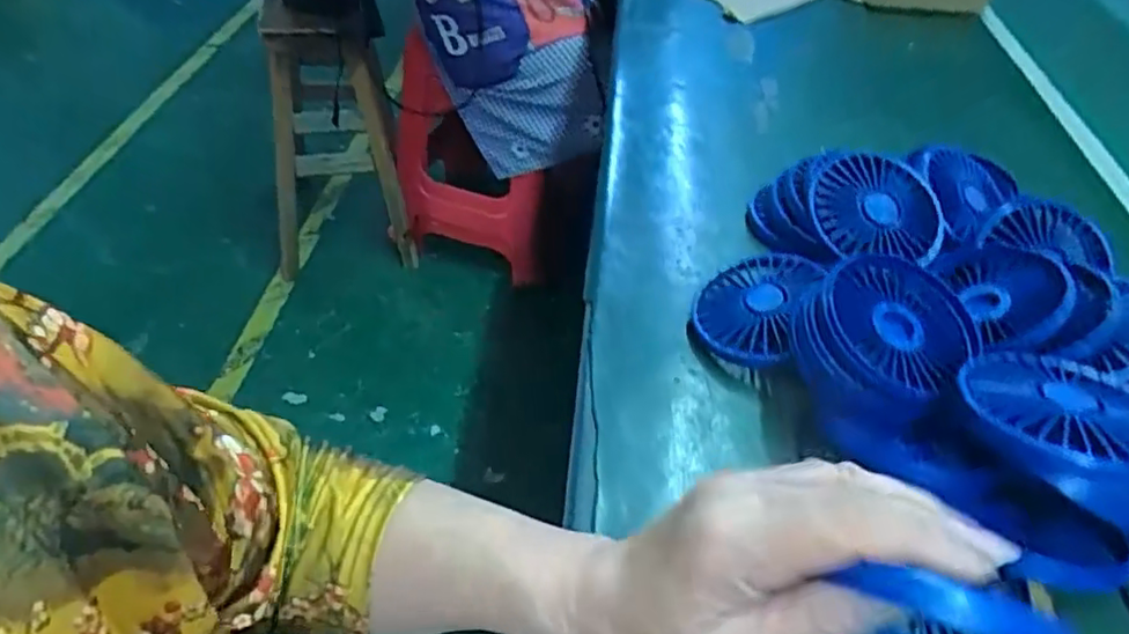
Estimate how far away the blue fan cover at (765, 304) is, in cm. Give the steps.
Edges: (783, 253), (735, 365)
Actual span ≈ 7.6 cm
Apparent span = √((783 - 735)² + (365 - 253)²) = 122 px
Focal length ≈ 720 px
Distance = focal length × actual span / apparent span = 720 × 7.6 / 122 = 44.9 cm
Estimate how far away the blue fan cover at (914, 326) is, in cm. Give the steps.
Edges: (830, 349), (980, 349)
Actual span ≈ 8.1 cm
Apparent span = 980 - 830 = 150 px
Distance = focal length × actual span / apparent span = 720 × 8.1 / 150 = 38.9 cm
